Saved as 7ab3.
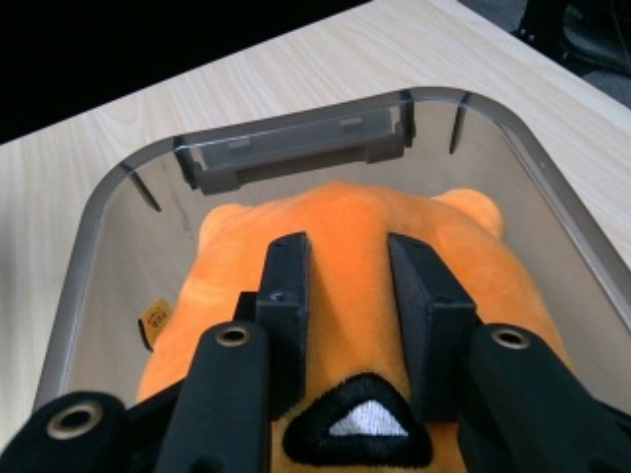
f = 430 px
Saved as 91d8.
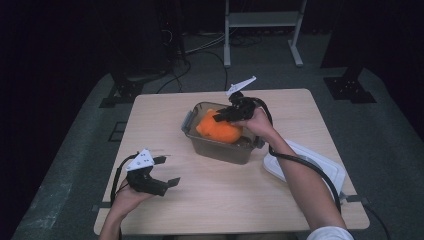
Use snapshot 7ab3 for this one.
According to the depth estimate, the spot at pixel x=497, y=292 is 3.9 inches from the camera.
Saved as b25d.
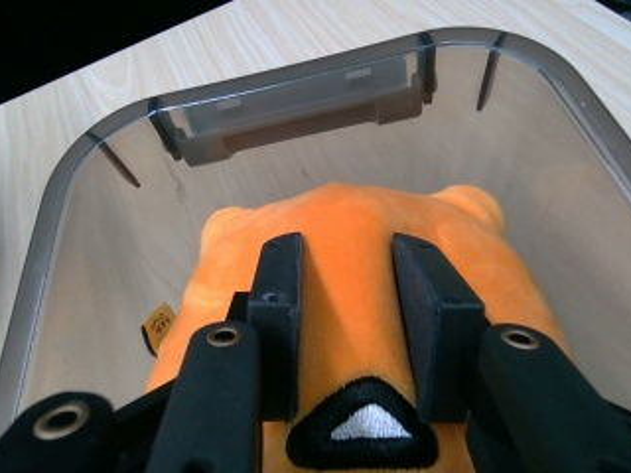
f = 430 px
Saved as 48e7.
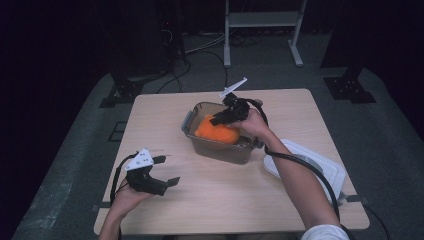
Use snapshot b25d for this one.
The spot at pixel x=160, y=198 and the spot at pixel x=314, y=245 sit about 3.7 inches from each other.
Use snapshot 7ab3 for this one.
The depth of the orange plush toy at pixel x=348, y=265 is 3.8 inches.
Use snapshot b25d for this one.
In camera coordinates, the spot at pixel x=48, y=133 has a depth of 13.7 inches.
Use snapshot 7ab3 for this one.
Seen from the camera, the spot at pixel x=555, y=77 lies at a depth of 14.3 inches.
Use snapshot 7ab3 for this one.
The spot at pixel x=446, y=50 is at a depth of 15.9 inches.
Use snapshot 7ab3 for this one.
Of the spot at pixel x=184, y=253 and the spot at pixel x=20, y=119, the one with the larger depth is the spot at pixel x=20, y=119.
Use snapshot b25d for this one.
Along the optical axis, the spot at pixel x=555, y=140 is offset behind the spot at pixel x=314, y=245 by 1.4 inches.
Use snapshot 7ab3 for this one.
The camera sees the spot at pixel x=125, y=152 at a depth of 14.7 inches.
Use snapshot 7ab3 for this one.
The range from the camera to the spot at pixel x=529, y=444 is 2.0 inches.
